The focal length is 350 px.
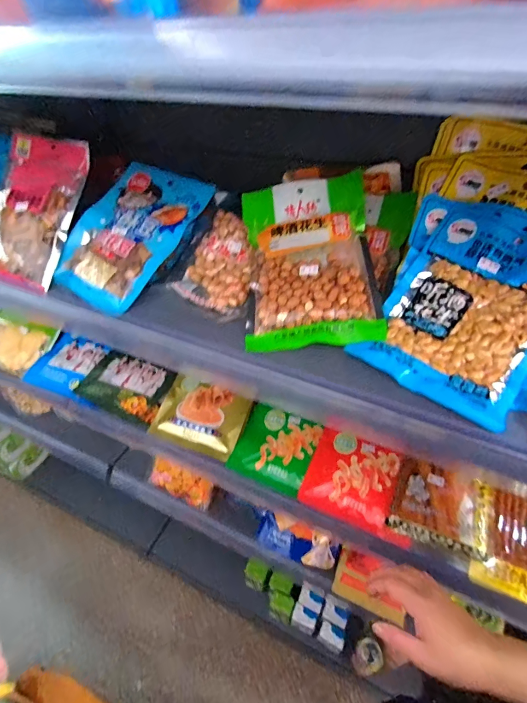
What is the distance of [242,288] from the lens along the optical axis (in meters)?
0.463

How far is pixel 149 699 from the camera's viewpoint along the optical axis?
1.008 metres

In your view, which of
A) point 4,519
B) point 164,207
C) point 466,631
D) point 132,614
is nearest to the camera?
point 466,631

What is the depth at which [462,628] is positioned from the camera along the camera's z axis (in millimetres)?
358

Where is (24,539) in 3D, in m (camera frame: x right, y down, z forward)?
(-1.008, 0.794, 1.481)

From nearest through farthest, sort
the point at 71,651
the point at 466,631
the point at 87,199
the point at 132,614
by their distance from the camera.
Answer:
the point at 466,631 < the point at 87,199 < the point at 71,651 < the point at 132,614

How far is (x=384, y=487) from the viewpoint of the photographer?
536mm

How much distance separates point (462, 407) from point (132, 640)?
1.339 meters

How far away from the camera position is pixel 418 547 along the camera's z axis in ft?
1.551

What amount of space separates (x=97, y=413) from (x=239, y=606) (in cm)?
84.2

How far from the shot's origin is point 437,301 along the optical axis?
15.20 inches

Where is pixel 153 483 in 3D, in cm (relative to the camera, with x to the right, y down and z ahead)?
(-24.8, 29.8, 79.2)

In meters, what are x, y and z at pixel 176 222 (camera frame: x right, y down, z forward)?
(-0.124, -0.183, 0.500)

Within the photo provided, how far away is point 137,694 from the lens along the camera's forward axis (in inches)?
39.97

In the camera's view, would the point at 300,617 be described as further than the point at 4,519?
No

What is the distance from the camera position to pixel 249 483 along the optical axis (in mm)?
576

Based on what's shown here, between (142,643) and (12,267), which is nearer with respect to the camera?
(12,267)

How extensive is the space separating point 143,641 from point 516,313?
139.5 centimetres

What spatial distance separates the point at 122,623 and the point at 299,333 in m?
1.309

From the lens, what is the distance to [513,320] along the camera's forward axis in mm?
357

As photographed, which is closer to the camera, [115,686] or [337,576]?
[337,576]

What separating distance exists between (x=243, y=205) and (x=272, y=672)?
1298 millimetres

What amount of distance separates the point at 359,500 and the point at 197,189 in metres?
0.526
